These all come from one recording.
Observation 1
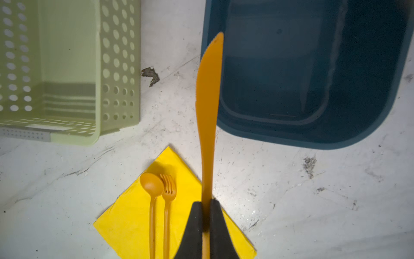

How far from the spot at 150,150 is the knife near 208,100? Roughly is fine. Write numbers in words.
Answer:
eighteen centimetres
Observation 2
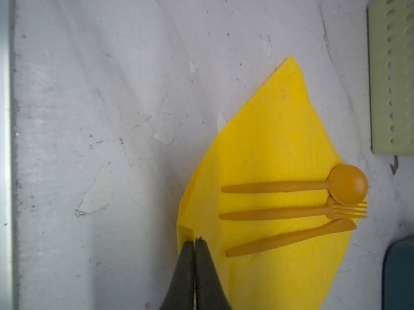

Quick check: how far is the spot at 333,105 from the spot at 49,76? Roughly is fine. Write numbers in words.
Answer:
twenty-six centimetres
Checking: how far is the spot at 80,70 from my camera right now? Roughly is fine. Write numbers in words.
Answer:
nine centimetres
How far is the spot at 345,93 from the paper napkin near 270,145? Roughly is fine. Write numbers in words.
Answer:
fourteen centimetres
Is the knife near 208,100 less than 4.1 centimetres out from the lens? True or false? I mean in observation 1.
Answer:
false
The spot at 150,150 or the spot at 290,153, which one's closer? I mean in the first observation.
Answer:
the spot at 290,153
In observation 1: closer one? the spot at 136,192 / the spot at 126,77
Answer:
the spot at 126,77
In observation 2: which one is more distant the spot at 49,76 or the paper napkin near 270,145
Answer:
the paper napkin near 270,145
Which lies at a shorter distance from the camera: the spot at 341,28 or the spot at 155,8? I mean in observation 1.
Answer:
the spot at 341,28
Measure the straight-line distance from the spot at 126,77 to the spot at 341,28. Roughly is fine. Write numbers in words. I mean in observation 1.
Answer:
twenty-six centimetres
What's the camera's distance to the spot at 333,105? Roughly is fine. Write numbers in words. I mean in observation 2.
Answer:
twenty-one centimetres
